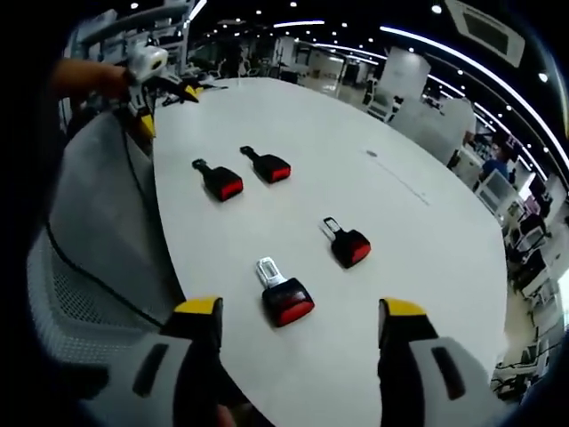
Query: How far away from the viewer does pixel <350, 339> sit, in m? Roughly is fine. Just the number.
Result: 0.19
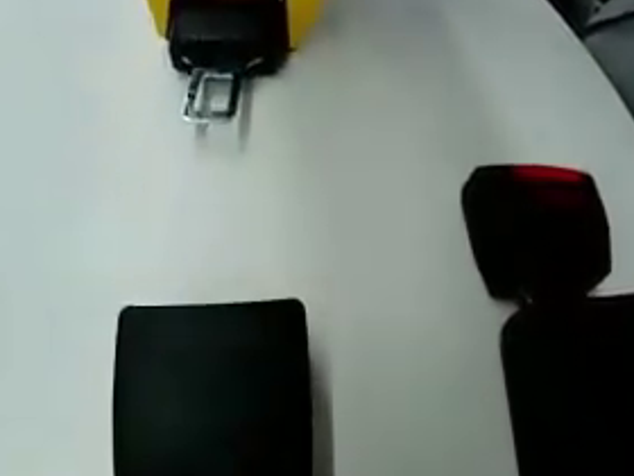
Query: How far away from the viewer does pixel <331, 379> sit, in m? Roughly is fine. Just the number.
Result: 0.14
